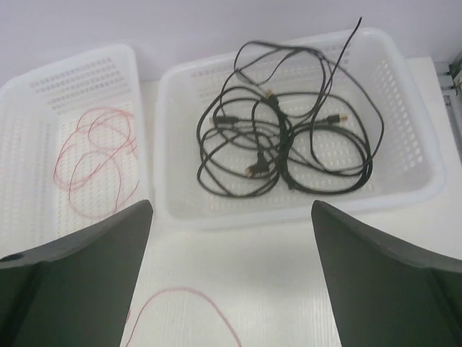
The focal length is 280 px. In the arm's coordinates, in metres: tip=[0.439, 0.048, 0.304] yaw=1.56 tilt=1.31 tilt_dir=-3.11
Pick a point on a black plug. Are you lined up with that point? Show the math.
Black plug: at (258, 169)
Where the gripper would land, going straight down: (268, 270)
Offset right in the image ≈ -0.005 m
Offset up in the image ≈ 0.154 m
Image right, in the arm's axes = (cos(yaw), sin(yaw)) = (cos(1.56), sin(1.56)) = (0.011, 1.000)
Image up, in the arm's axes = (-sin(yaw), cos(yaw)) = (-1.000, 0.011)
Move = offset right * image right + offset up * image up = -0.005 * (0.011, 1.000) + 0.154 * (-1.000, 0.011) = (-0.154, -0.003) m
Target = tip + move = (0.439, 0.048) + (-0.154, -0.003) = (0.285, 0.045) m
Length of the move = sqrt((-0.154)^2 + (-0.003)^2) = 0.154 m
Lined up (within 0.02 m)? 0.154 >= 0.02, so no
